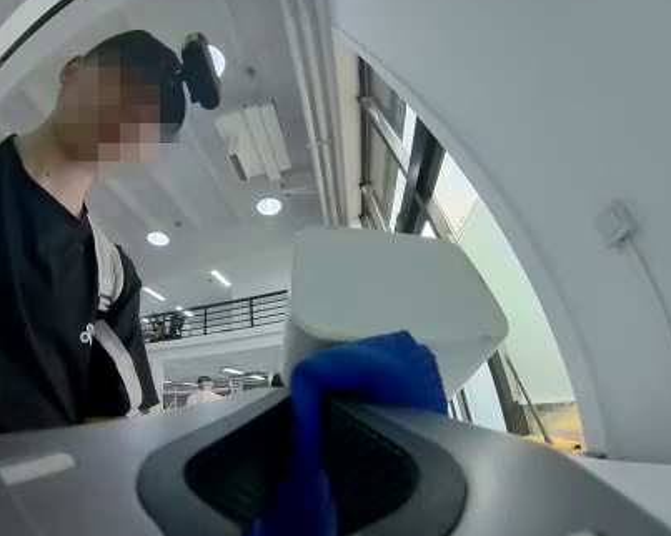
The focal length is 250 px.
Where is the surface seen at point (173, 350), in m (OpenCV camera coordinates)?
(-3.800, 1.985, 5.139)

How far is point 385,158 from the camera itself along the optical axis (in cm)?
335.5

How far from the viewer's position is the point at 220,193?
15.450ft

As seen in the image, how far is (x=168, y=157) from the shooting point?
3697mm

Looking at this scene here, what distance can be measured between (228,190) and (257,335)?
124.09 inches

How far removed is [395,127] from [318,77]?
138.0 cm

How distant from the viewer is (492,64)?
63.0 cm

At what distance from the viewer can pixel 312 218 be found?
597.8cm

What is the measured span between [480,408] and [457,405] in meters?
0.379

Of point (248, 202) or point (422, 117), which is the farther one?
point (248, 202)

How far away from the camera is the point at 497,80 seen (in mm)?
645

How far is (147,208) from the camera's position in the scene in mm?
4449

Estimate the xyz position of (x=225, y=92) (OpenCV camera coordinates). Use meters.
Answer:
(-1.685, -2.803, 3.294)

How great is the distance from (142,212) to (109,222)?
944 mm

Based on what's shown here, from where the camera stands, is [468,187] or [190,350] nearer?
[468,187]

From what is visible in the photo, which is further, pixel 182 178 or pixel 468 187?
pixel 182 178

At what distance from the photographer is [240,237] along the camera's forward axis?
594.7cm
